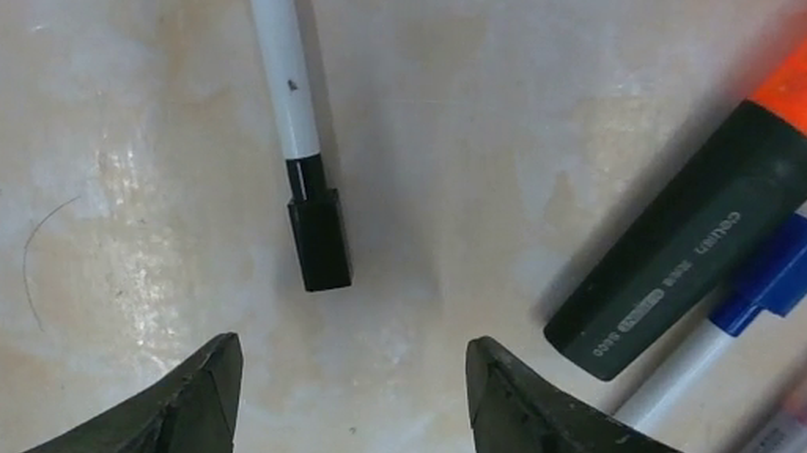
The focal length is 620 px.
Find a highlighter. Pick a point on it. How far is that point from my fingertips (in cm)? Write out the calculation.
Where the fingertips would meet: pixel (356, 354), depth ≈ 14.9 cm
Highlighter: pixel (779, 147), depth ≈ 13.2 cm
Ahead = object depth - fingertip depth = 13.2 - 14.9 = -1.7 cm
Right of the fingertips ≈ 9.2 cm
Down from the fingertips ≈ -4.7 cm
Distance = √(ahead² + right² + down²) = √((-1.7)² + 9.2² + (-4.7)²) = 10.5 cm
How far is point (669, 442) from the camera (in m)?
0.180
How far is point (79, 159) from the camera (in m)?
0.157
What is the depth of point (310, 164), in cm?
14.6
